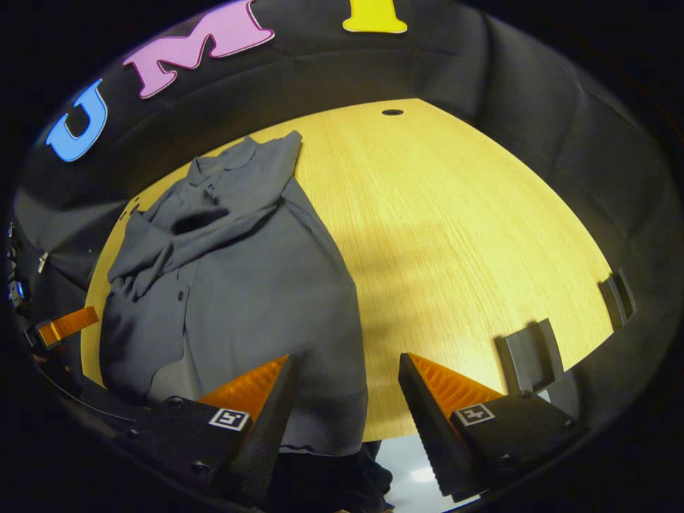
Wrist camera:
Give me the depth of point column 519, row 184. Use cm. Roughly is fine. That's 25 cm.
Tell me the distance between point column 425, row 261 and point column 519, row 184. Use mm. I'd say 225 mm.
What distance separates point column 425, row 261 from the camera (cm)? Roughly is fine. Point column 425, row 261 sits about 22 cm away.
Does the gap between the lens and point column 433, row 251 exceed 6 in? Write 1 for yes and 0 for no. 1
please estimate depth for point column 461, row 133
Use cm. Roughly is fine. Approximately 35 cm.
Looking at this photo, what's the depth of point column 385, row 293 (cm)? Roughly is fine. 21 cm.
